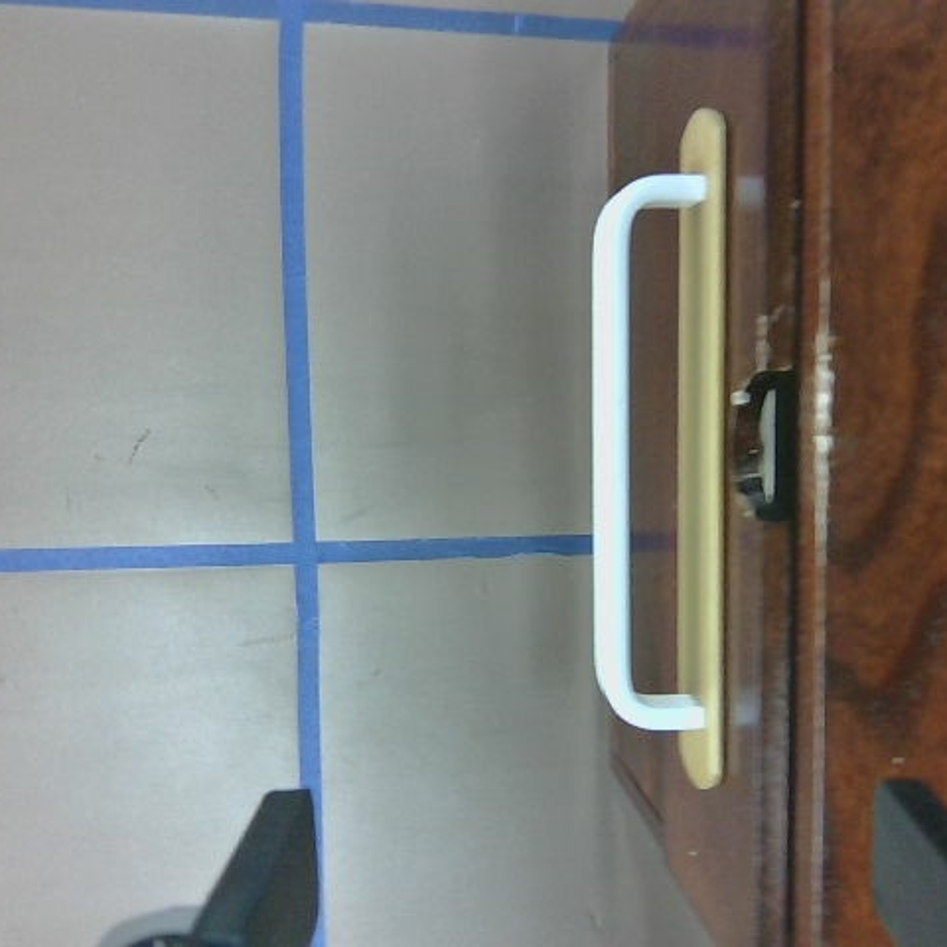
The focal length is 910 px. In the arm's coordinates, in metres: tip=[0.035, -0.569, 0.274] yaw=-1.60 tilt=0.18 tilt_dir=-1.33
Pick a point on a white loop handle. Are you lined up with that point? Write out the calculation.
White loop handle: at (616, 454)
Spot straight below the gripper: (447, 564)
Gap right in the picture ≈ 0.037 m
Gap up in the picture ≈ 0.056 m
Picture right, in the arm's axes = (cos(yaw), sin(yaw)) = (cos(-1.60), sin(-1.60)) = (-0.029, -1.000)
Picture up, in the arm's axes = (-sin(yaw), cos(yaw)) = (1.000, -0.029)
Move = gap right × picture right + gap up × picture up = 0.037 × (-0.029, -1.000) + 0.056 × (1.000, -0.029) = (0.055, -0.039) m
New position = tip + move = (0.035, -0.569) + (0.055, -0.039) = (0.090, -0.608) m
Distance to move = √(0.055² + (-0.039)²) = 0.067 m
Lined up (within 0.02 m)? 0.067 ≥ 0.02, so no
